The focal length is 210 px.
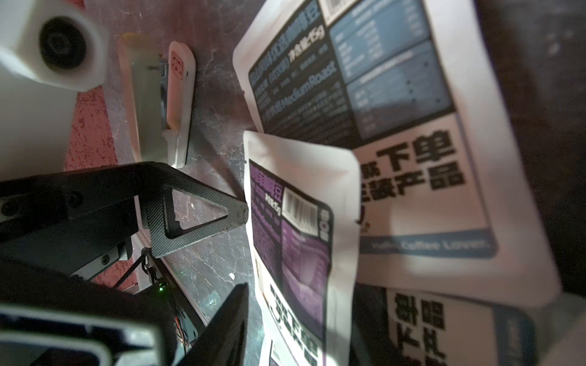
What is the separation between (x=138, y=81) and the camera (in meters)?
0.136

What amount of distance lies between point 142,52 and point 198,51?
1.40 inches

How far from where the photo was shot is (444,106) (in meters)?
0.059

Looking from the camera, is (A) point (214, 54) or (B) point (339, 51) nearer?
(B) point (339, 51)

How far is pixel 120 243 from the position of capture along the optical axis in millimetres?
144

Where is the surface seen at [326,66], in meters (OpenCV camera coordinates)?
(0.014, -0.040, 0.078)

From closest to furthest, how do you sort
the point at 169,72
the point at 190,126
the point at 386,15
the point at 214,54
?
the point at 386,15 < the point at 214,54 < the point at 169,72 < the point at 190,126

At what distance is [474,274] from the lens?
6.4 centimetres

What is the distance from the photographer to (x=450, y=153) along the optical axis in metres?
0.060

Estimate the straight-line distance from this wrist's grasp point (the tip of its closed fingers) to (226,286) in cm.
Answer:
13.7

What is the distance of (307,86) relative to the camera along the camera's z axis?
8.5 centimetres

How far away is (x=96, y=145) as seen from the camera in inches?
17.81

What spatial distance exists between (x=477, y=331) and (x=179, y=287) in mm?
367

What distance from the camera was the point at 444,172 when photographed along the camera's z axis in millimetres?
62

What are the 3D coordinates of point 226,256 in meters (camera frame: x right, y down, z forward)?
(-0.059, 0.068, 0.193)

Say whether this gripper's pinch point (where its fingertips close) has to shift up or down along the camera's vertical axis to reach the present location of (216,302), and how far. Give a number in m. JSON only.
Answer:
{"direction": "down", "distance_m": 0.080}

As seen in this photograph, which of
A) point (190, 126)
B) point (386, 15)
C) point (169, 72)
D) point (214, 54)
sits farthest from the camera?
point (190, 126)

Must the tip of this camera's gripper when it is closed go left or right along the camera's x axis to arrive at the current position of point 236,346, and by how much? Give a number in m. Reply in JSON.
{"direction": "left", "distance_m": 0.021}

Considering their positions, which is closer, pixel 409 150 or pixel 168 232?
pixel 409 150

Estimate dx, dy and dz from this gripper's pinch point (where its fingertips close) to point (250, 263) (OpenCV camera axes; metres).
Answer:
(-0.032, 0.012, 0.070)

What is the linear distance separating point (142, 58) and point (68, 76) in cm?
5.0

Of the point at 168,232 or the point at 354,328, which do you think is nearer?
the point at 354,328

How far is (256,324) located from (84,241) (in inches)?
5.44

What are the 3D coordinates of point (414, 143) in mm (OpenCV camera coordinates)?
(40, -10, 65)

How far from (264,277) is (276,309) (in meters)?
0.018

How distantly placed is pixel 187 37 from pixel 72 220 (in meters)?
0.135

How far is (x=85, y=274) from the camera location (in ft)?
0.383
